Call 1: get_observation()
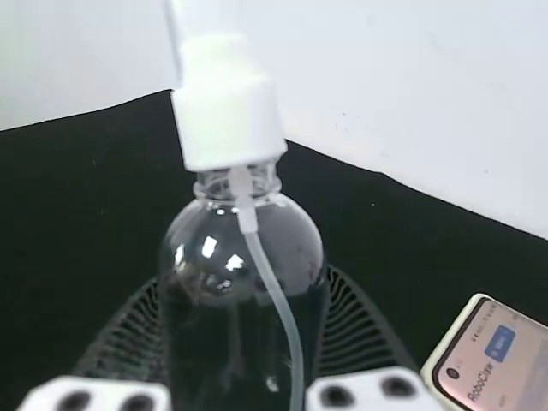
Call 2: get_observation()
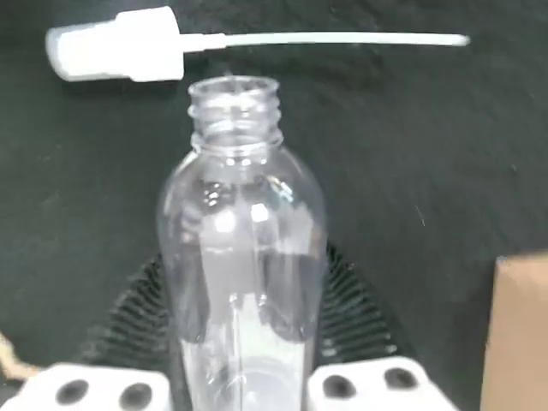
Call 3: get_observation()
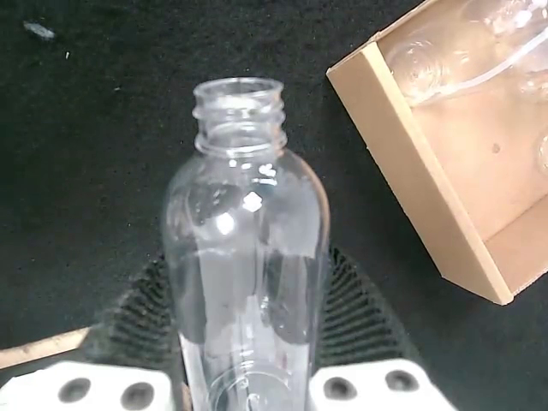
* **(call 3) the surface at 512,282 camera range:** 224 mm.
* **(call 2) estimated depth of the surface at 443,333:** 201 mm.
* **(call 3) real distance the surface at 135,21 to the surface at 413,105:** 165 mm.
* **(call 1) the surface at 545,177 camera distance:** 307 mm.
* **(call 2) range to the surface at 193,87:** 155 mm.
